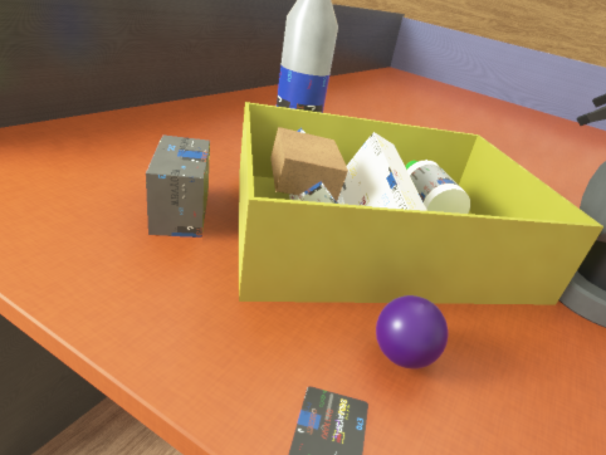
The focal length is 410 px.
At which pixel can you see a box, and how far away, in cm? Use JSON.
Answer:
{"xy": [177, 187], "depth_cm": 47.4}

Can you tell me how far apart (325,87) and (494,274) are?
445mm

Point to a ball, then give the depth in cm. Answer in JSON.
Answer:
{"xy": [411, 332], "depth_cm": 34.6}

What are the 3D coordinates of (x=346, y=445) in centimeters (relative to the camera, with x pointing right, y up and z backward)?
(3.4, -16.6, -31.0)

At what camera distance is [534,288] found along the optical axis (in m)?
0.480

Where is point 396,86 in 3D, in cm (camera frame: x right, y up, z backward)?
(36.8, 55.5, -156.7)

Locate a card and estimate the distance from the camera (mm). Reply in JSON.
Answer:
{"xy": [327, 449], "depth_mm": 306}

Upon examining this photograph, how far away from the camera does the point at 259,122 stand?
0.630 meters

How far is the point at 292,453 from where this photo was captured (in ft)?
0.987

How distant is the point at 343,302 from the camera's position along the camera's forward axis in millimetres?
449

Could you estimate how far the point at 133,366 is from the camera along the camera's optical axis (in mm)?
348

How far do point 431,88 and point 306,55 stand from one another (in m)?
1.154

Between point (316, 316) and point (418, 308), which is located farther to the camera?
point (316, 316)

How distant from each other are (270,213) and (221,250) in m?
0.145

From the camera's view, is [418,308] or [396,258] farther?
[396,258]

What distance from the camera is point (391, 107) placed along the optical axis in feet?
4.119

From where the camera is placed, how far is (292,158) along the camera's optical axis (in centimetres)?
44.4

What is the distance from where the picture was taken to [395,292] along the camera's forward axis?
17.78 inches

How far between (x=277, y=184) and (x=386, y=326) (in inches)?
7.82
